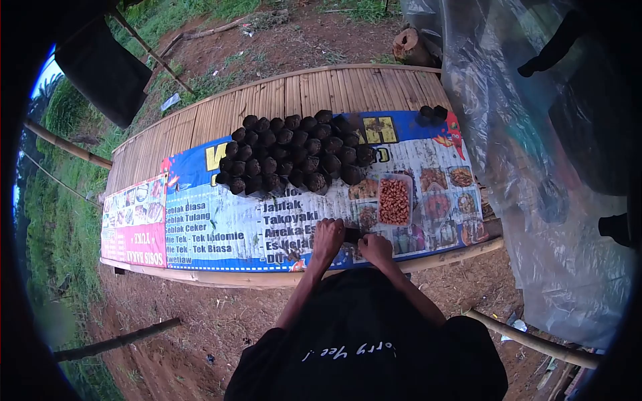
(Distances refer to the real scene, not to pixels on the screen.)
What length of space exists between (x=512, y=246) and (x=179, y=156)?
1772mm

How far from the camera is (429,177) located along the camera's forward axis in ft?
2.230

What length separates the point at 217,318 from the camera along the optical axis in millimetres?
1398

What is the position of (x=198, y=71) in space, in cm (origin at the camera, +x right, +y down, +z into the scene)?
(-215.4, -215.3, 236.3)

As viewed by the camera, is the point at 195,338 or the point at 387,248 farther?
the point at 195,338

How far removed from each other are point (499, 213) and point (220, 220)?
4.423 feet

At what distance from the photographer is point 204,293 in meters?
1.467

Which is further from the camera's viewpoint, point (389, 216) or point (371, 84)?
point (371, 84)

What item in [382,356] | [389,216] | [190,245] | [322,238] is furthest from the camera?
[190,245]

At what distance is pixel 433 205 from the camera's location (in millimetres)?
663

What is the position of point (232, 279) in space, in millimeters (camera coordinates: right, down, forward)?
(-363, 292, 674)

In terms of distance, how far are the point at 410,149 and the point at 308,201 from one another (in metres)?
0.422

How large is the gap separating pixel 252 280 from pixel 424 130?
87.5 cm

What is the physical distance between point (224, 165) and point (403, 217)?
656mm

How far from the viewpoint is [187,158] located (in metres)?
0.784

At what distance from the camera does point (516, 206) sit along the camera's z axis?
0.703 metres

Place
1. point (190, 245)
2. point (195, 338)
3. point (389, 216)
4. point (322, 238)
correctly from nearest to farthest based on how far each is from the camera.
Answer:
point (322, 238) < point (389, 216) < point (190, 245) < point (195, 338)

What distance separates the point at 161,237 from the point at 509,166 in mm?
1740

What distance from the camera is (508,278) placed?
4.005ft

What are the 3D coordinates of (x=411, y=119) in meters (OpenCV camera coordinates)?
(0.332, -0.332, 0.731)

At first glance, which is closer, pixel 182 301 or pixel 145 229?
pixel 145 229

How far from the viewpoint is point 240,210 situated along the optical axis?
711 millimetres

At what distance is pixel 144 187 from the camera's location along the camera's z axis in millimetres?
803
